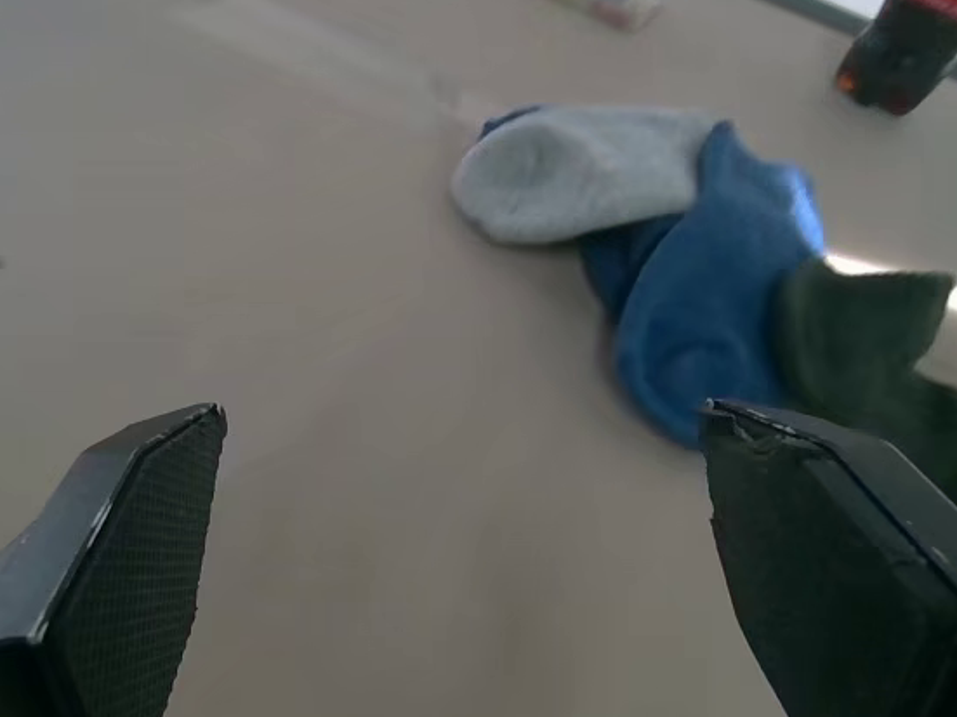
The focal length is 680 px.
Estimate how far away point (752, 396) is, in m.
0.232
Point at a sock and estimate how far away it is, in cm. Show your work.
Pixel: (551, 174)
Opposite edges: (454, 175), (695, 175)
Apparent span = 695 - 454 = 241 px
Physical span ≈ 9.6 cm
Distance = focal length × physical span / apparent span = 680 × 9.6 / 241 = 27.1 cm
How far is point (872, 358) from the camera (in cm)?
24.6
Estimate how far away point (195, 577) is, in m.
0.090
